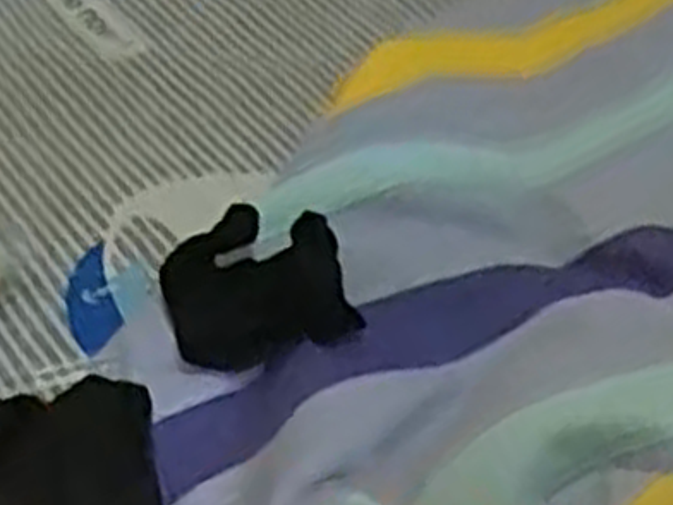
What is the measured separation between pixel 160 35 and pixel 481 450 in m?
0.427

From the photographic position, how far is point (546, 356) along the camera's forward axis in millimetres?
601

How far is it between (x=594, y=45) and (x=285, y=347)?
0.334 metres

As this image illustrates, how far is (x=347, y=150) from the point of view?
701mm

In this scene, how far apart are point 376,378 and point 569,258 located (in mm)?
139

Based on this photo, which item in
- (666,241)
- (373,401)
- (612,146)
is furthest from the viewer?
(612,146)

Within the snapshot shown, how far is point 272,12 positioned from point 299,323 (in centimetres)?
33.4

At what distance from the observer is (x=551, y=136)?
734 mm

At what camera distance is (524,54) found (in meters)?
0.809

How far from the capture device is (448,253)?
66.6cm

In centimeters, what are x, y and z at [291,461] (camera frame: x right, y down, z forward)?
(-2.0, 9.0, 56.9)

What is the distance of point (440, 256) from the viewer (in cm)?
66.4

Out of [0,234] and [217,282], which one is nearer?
[217,282]

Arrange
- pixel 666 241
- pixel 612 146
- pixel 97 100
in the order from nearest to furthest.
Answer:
1. pixel 666 241
2. pixel 612 146
3. pixel 97 100

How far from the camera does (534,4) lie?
0.887 metres

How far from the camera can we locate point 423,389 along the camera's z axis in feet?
1.975

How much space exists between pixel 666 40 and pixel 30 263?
1.356ft

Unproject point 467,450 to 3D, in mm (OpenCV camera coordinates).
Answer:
(56, 84, 555)

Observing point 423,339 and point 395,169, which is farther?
point 395,169

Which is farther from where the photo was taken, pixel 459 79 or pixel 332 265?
pixel 459 79

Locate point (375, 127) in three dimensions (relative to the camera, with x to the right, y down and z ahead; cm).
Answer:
(2.1, -6.8, 71.3)

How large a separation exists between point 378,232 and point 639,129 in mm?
177

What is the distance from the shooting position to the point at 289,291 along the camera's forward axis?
0.623m
